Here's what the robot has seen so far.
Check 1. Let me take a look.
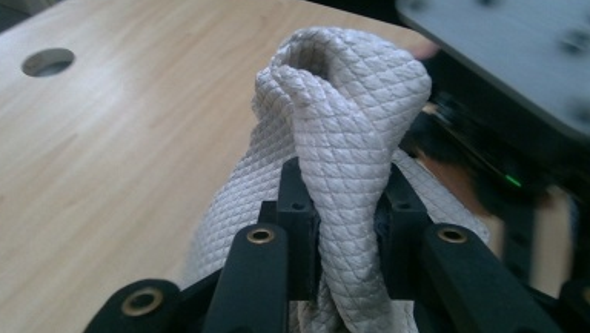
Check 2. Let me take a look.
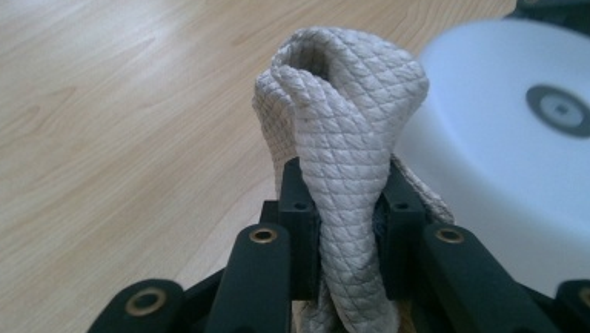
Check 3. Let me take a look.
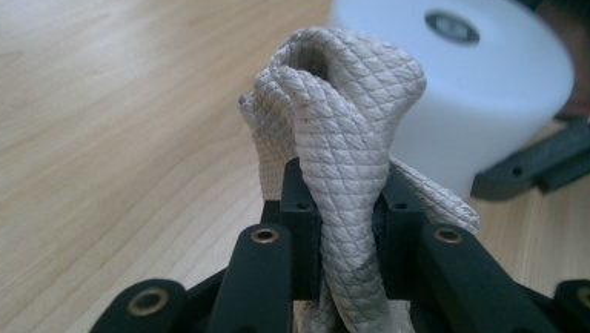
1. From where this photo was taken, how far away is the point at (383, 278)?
Depth: 3.1 in.
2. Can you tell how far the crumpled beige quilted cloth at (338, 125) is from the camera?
3.2 in, roughly.
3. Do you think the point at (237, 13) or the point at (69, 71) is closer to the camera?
The point at (69, 71) is in front.
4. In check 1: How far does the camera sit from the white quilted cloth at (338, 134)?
Maybe 3.2 in.
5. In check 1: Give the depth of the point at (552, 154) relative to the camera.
That's 3.0 in.
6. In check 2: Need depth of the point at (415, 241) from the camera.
The depth is 3.0 in.
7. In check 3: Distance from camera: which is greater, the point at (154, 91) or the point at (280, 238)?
The point at (154, 91) is deeper.
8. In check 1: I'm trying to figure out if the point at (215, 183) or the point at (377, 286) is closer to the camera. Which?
That's the point at (377, 286).
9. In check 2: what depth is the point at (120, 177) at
7.9 in or so.
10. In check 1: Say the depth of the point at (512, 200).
4.3 in.
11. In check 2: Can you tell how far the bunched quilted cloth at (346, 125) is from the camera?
About 3.2 in.
